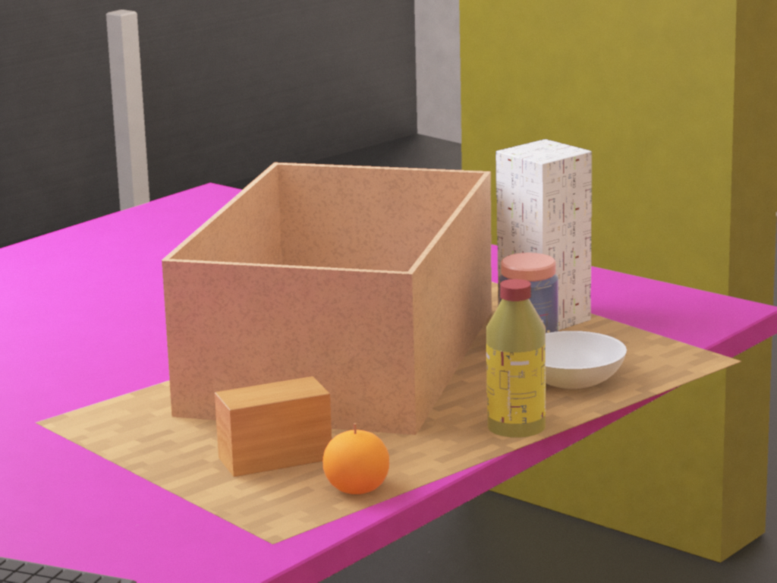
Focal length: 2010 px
1. Tell me the distance between the spot at pixel 58,546 and the spot at pixel 569,379. Report lengths in meters.
0.58
2. Let me know the depth of the spot at pixel 313,159. Report lengths in meters.
6.14
3. how far the box at 548,216 from the spot at pixel 647,576
Report lengths in meters.
1.37
4. Is the bottle at 516,364 in front of the spot at pixel 265,196, as seen from the camera? Write 1 for yes and 0 for no.
1
5. How far away from the viewer does the spot at pixel 647,576 sit in meters?
3.46
